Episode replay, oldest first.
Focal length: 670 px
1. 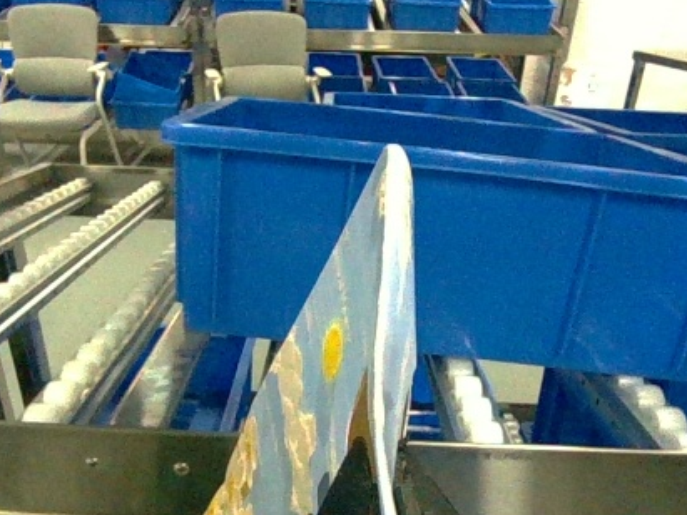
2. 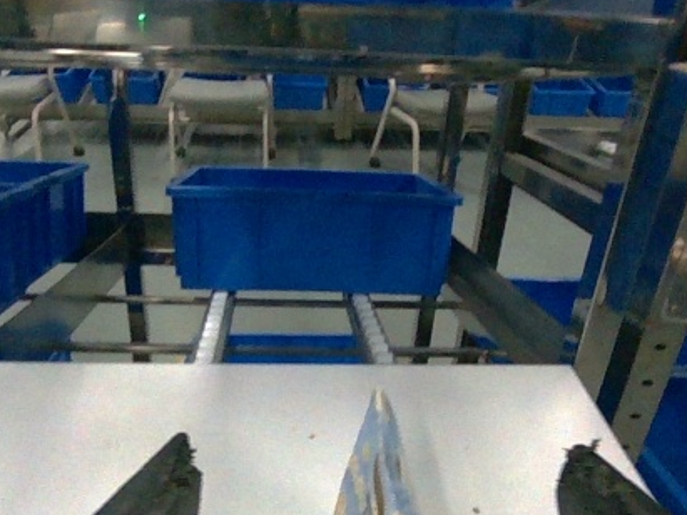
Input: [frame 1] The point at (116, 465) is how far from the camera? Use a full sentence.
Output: The distance between the lens and the point at (116, 465) is 16.9 inches.
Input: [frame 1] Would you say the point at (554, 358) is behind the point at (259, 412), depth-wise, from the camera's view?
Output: Yes.
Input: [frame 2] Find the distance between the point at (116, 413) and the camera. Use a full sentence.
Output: Seen from the camera, the point at (116, 413) lies at a depth of 23.3 inches.
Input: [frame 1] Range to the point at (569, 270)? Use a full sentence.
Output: The range from the camera to the point at (569, 270) is 20.7 inches.
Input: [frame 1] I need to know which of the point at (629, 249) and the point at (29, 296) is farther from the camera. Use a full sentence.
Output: Between the point at (629, 249) and the point at (29, 296), the one lying at greater depth is the point at (29, 296).
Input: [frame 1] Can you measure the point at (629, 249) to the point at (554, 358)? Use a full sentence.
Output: A straight line from the point at (629, 249) to the point at (554, 358) would be 4.1 inches long.
